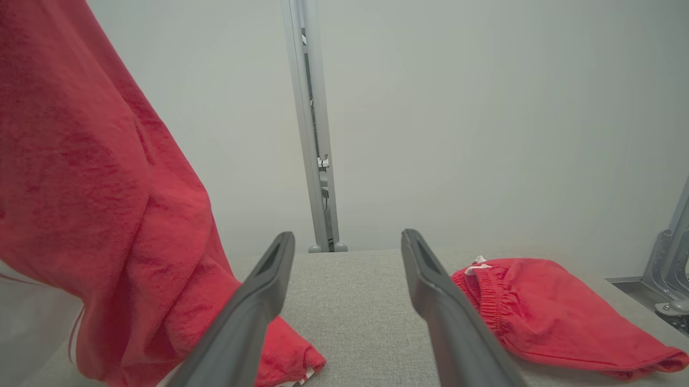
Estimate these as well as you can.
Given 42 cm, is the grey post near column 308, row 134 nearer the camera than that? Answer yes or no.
No.
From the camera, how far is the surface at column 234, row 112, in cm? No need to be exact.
66 cm.
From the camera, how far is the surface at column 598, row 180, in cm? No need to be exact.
64 cm.
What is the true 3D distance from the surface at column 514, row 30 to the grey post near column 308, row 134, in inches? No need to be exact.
20 in.
